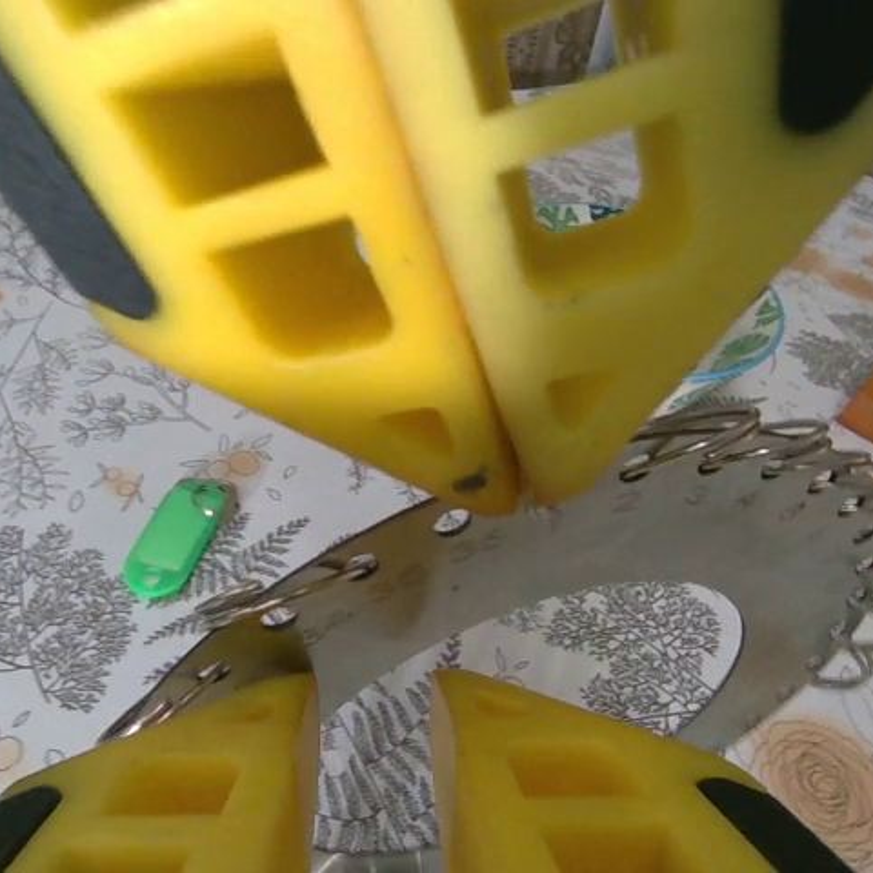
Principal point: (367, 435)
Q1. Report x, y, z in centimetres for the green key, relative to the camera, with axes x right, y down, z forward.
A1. (-6.4, 3.5, 23.5)

